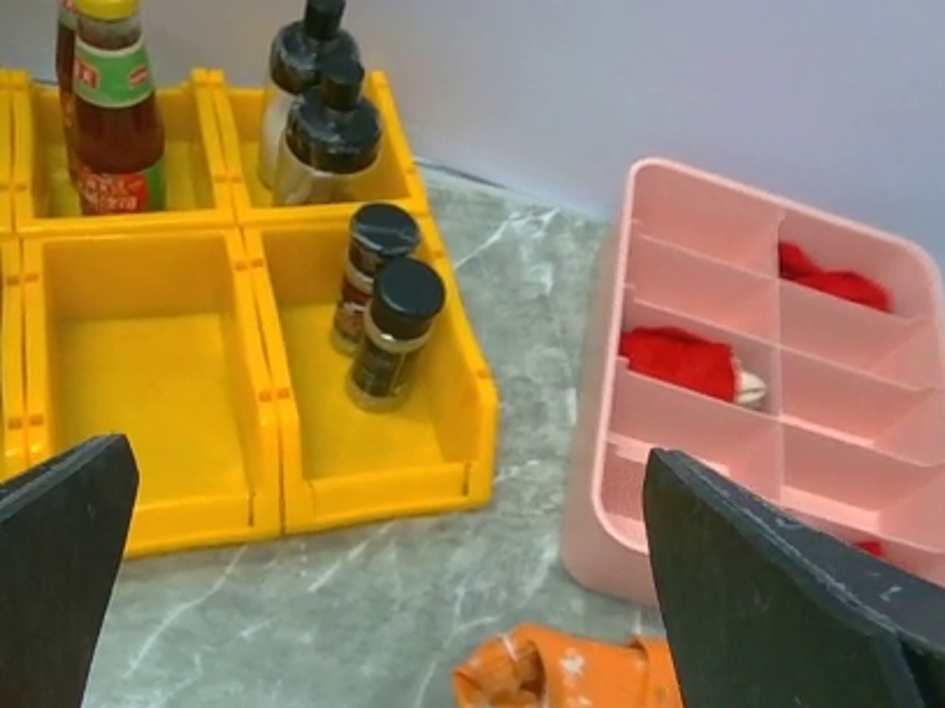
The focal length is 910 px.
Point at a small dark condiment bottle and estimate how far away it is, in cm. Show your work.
Location: (409, 298)
Edges: (364, 327), (425, 344)
Size in pixels = √((425 − 364)² + (344 − 327)²) = 63 px
Physical size ≈ 3.5 cm
Distance from the camera = focal length × physical size / size in pixels = 910 × 3.5 / 63 = 50.6 cm
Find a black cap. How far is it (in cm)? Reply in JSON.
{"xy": [321, 8], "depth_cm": 55.6}
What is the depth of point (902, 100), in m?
0.619
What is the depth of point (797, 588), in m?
0.089
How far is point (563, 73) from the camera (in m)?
0.637
